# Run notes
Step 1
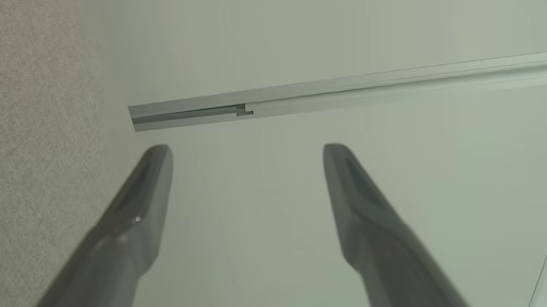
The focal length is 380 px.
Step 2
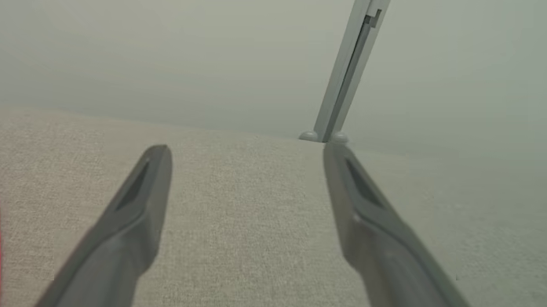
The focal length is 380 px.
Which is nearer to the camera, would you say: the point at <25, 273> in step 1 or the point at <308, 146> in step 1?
point at <25, 273> in step 1

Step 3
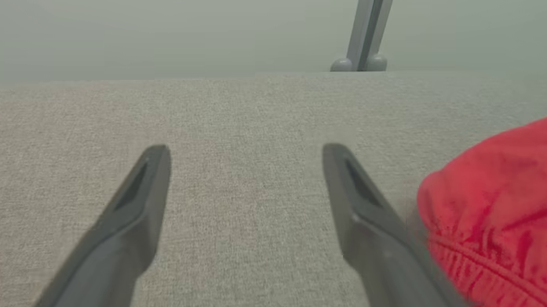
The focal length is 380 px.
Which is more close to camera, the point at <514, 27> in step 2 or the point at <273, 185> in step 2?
point at <273, 185> in step 2

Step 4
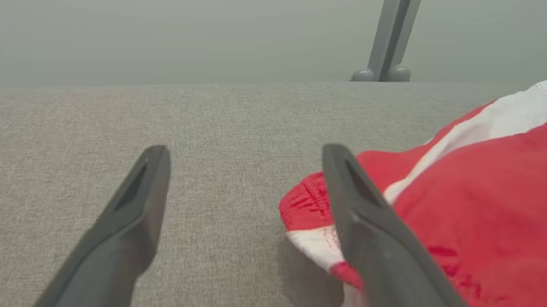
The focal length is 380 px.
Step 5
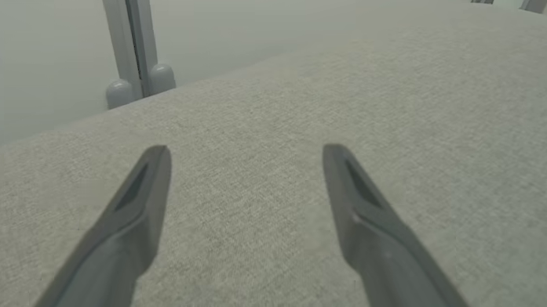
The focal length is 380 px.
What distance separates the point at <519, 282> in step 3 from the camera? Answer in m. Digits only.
0.143

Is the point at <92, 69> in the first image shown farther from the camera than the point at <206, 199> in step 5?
Yes.

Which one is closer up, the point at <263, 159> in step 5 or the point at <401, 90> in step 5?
point at <263, 159> in step 5

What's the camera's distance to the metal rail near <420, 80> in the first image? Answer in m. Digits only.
0.774

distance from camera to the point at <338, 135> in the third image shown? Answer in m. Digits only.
0.295

